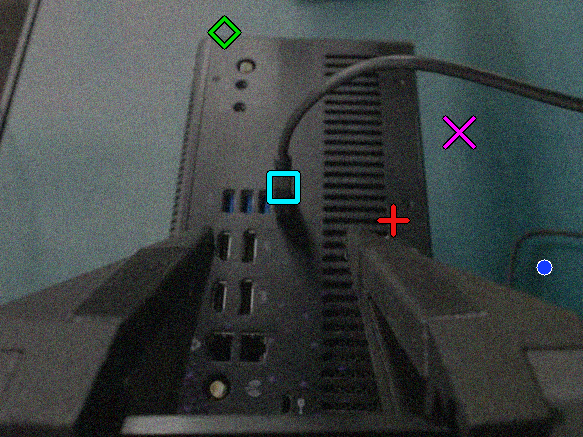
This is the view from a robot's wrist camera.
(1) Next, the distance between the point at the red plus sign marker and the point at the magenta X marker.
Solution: 10.8 in.
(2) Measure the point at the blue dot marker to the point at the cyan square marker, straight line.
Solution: 11.4 in.
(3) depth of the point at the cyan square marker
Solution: 9.8 in.
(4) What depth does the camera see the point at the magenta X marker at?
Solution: 20.0 in.
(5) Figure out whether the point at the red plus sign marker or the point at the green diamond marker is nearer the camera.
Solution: The point at the red plus sign marker.
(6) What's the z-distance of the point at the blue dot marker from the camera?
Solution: 17.8 in.
